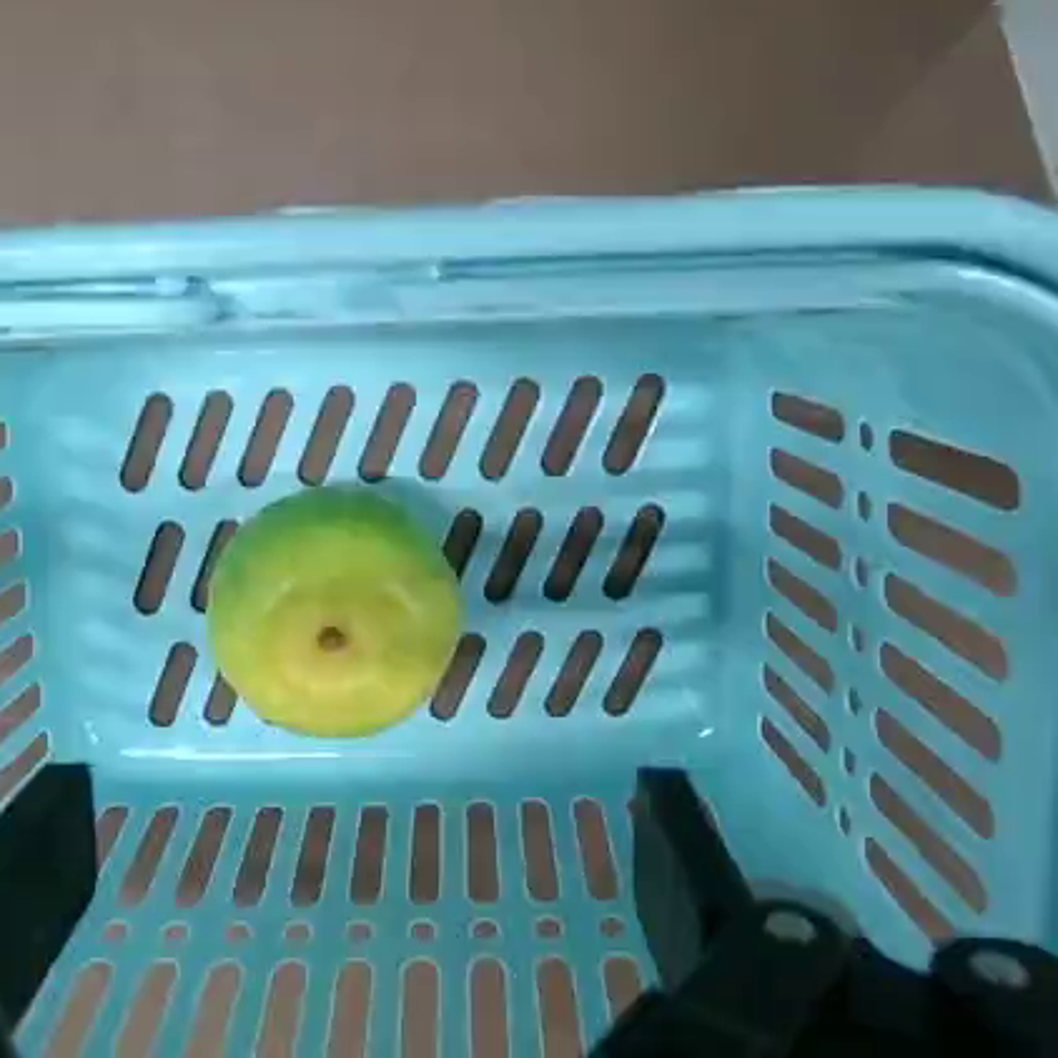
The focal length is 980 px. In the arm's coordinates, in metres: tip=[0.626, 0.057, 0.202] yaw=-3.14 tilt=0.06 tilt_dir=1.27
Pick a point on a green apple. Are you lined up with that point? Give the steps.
Green apple: at (337, 615)
Where the gripper would land: (411, 541)
Gap right in the image ~ -0.022 m
Gap up in the image ~ -0.019 m
Image right, in the arm's axes = (cos(yaw), sin(yaw)) = (cos(-3.14), sin(-3.14)) = (-1.000, -0.002)
Image up, in the arm's axes = (-sin(yaw), cos(yaw)) = (0.002, -1.000)
Move = gap right * image right + gap up * image up = -0.022 * (-1.000, -0.002) + (-0.019) * (0.002, -1.000) = (0.022, 0.019) m
Target = tip + move = (0.626, 0.057) + (0.022, 0.019) = (0.648, 0.076) m
Length of the move = sqrt(0.022**2 + 0.019**2) = 0.029 m
Lined up (within 0.02 m)? 0.029 >= 0.02, so no
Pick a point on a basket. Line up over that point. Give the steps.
Basket: at (618, 231)
Where the gripper would land: (411, 541)
Gap right in the image ~ 0.040 m
Gap up in the image ~ 0.087 m
Image right, in the arm's axes = (cos(yaw), sin(yaw)) = (cos(-3.14), sin(-3.14)) = (-1.000, -0.002)
Image up, in the arm's axes = (-sin(yaw), cos(yaw)) = (0.002, -1.000)
Move = gap right * image right + gap up * image up = 0.040 * (-1.000, -0.002) + 0.087 * (0.002, -1.000) = (-0.040, -0.087) m
Target = tip + move = (0.626, 0.057) + (-0.040, -0.087) = (0.586, -0.030) m
Length of the move = sqrt((-0.040)**2 + (-0.087)**2) = 0.096 m
Lined up to begin with (within 0.02 m)? 0.096 >= 0.02, so no
